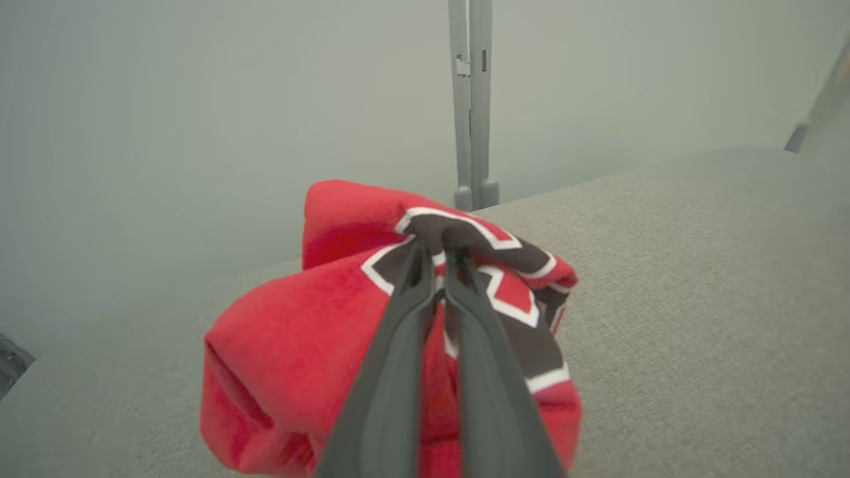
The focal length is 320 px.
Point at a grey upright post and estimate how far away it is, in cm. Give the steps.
Position in the image: (477, 99)
Edge pixels: (453, 105), (490, 104)
Size in pixels = √((490 − 453)² + (105 − 104)²) = 37 px
Actual size ≈ 7.4 cm
Distance = focal length × actual size / size in pixels = 320 × 7.4 / 37 = 64.0 cm
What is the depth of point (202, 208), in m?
0.570
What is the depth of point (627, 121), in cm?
73.2
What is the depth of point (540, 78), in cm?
61.6
